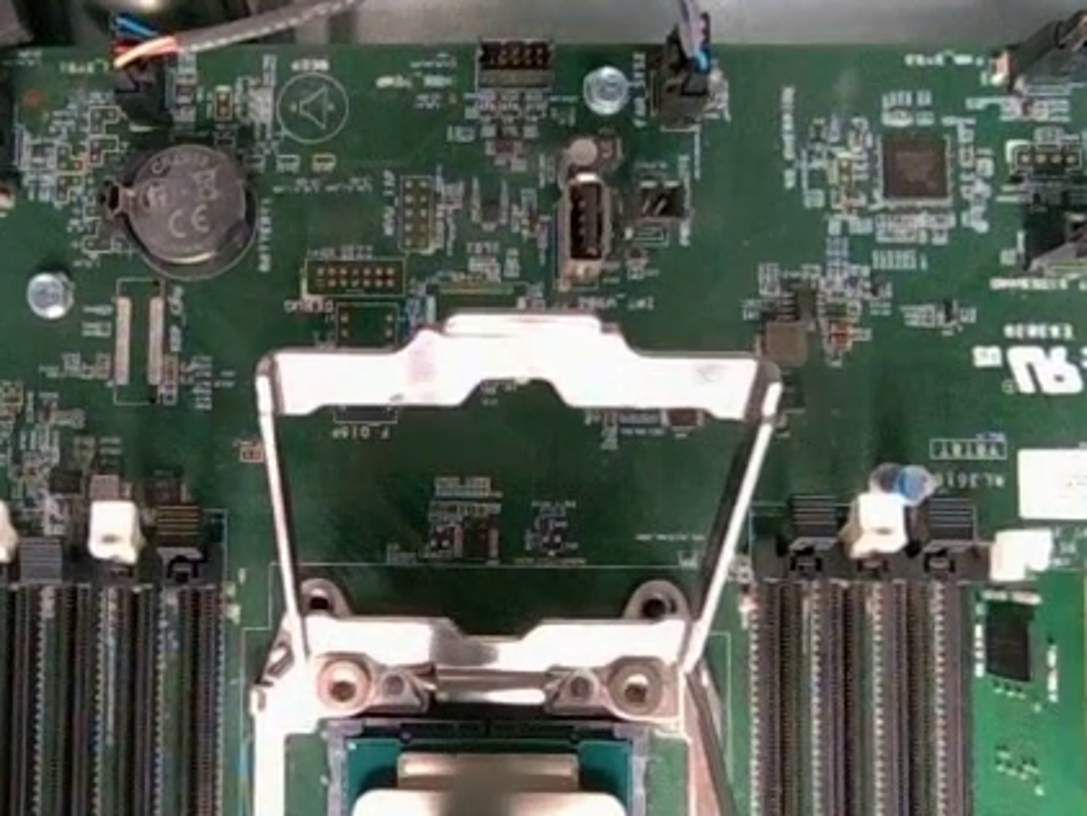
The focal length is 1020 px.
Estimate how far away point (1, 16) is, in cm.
16.7
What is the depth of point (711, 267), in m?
0.172
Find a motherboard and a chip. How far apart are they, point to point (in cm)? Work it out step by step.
Motherboard: at (365, 355), depth: about 11.7 cm
Chip: at (910, 156), depth: about 17.2 cm
Difference across the image: about 9.9 cm
Depth difference = 17.2 - 11.7 = 5.5 cm
Total distance = sqrt(difference across the image^2 + depth difference^2) = sqrt(9.9^2 + 5.5^2) = 11.3 cm
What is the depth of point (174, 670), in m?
0.167
